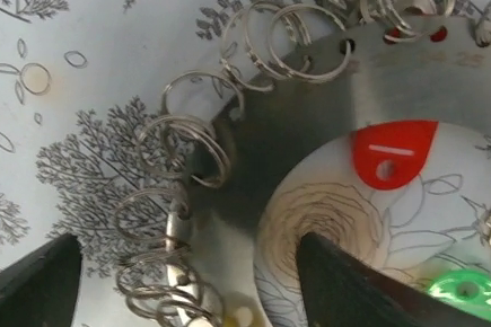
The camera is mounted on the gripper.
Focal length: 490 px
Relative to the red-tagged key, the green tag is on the right in the image.
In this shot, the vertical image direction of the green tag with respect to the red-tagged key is down.
